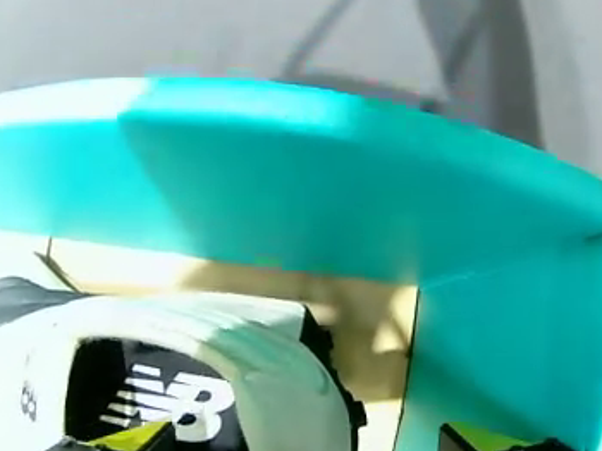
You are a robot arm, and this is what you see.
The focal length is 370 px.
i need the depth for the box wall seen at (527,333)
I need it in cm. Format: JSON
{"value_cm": 9.2}
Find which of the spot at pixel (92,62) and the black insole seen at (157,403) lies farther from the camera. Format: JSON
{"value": "spot at pixel (92,62)"}
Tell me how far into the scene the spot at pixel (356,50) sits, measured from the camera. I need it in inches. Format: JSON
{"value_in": 8.7}
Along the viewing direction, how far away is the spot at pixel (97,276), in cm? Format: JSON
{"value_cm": 17.7}
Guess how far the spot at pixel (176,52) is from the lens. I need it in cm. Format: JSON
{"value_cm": 21.3}
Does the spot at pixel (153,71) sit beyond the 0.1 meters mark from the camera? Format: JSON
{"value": true}
